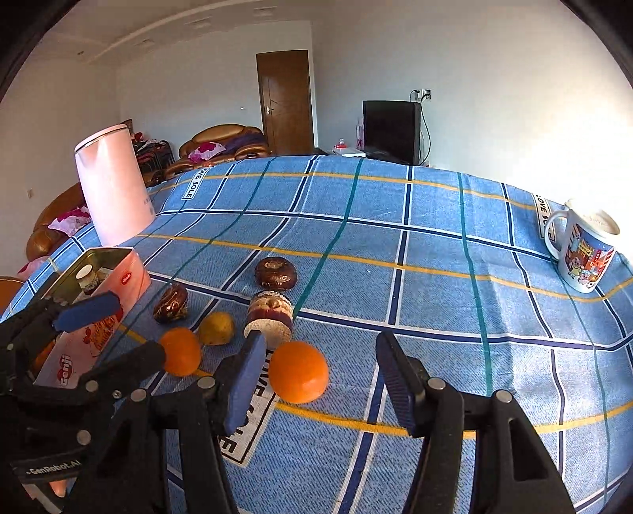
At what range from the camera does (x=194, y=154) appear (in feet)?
9.274

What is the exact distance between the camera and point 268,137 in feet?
12.200

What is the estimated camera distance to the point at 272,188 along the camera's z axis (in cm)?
35.8

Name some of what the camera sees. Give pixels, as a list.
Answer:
- picture mug [586, 253]

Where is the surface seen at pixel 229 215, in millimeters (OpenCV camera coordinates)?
(-137, -87, 349)

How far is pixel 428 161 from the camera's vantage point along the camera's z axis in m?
1.389

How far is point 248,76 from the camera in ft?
9.604

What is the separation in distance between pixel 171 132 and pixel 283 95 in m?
2.018

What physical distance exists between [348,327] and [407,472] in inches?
4.51

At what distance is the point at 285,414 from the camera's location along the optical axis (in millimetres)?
130

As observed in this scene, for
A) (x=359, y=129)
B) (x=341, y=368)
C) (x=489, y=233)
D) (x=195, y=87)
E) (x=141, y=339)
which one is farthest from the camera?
(x=195, y=87)

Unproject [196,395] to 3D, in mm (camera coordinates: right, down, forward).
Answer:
(-40, 41, 65)

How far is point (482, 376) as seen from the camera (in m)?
0.129

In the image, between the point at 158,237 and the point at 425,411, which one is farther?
the point at 158,237

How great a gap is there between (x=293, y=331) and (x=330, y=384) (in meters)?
0.052

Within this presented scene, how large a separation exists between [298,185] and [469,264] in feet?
0.850

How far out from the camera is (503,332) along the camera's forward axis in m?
0.152

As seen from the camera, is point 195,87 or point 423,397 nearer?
point 423,397
